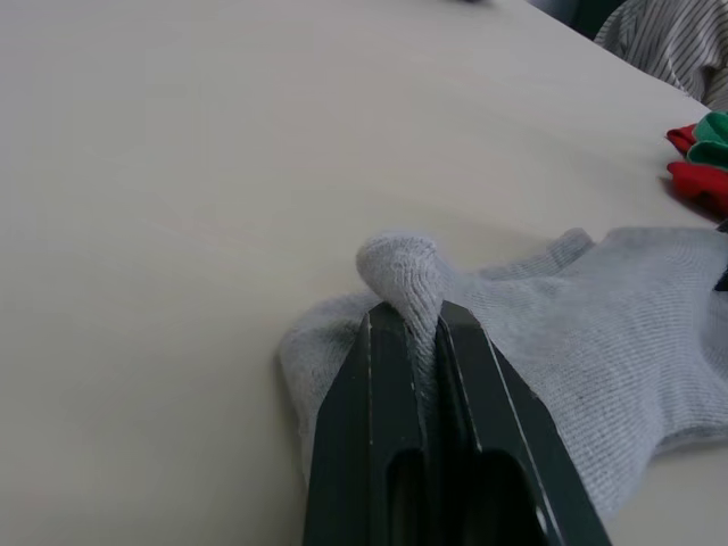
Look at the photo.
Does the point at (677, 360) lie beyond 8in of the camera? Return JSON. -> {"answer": false}
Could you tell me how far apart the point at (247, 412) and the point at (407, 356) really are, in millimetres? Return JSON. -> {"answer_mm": 47}
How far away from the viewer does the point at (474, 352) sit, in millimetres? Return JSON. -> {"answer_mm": 71}
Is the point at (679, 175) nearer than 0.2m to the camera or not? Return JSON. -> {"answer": false}
